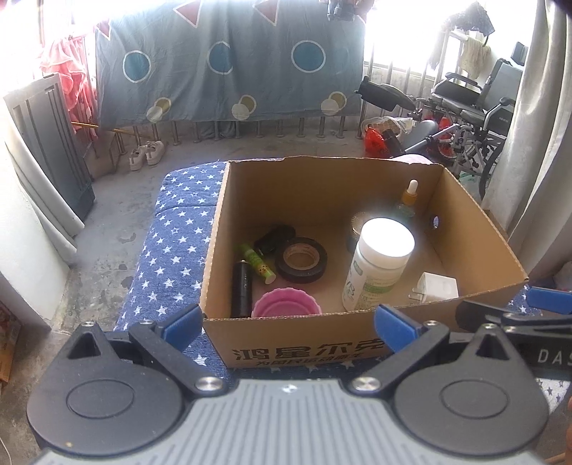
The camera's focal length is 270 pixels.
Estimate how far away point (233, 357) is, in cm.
22.0
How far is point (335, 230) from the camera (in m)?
0.39
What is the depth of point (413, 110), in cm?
121.7
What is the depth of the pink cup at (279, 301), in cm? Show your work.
Real size ≈ 6.2 cm
Edges: (255, 303), (315, 300)
Apparent size = √((315 - 255)² + (303 - 300)²) = 60 px
Distance from the camera = focal length · real size / apparent size = 270 · 6.2 / 60 = 27.9 cm
